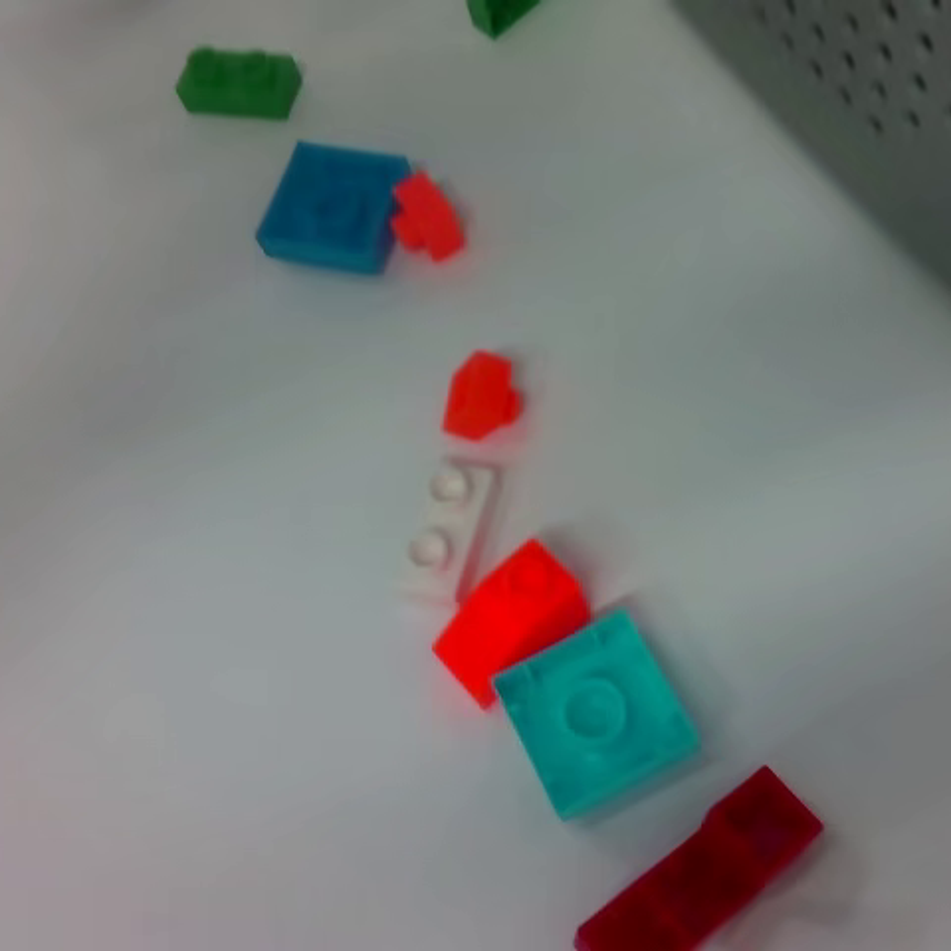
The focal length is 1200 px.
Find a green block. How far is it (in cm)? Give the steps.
Position in the image: (236, 82)
Opposite edges: (179, 77), (300, 88)
Span in pixels = √((300 − 179)² + (88 − 77)²) = 121 px
True span ≈ 3.4 cm
Depth = focal length × true span / span in pixels = 1200 × 3.4 / 121 = 33.7 cm
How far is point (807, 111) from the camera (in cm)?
27.9
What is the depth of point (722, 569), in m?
0.258
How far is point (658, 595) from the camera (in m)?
0.258
